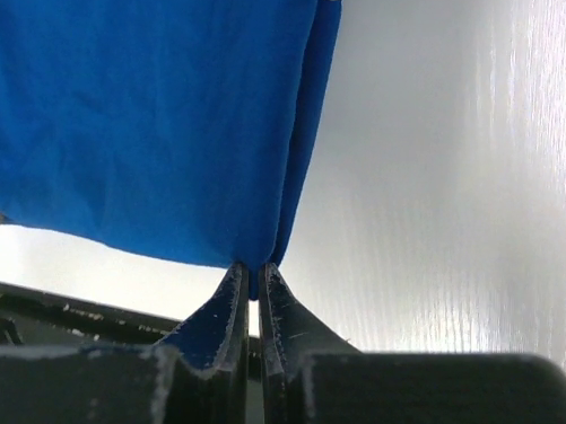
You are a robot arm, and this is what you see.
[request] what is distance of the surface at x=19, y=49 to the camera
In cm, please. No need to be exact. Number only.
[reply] 24
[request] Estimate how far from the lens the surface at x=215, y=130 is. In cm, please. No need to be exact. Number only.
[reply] 20
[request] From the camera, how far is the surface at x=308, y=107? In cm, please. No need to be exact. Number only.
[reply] 18
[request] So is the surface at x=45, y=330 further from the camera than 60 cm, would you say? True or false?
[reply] false
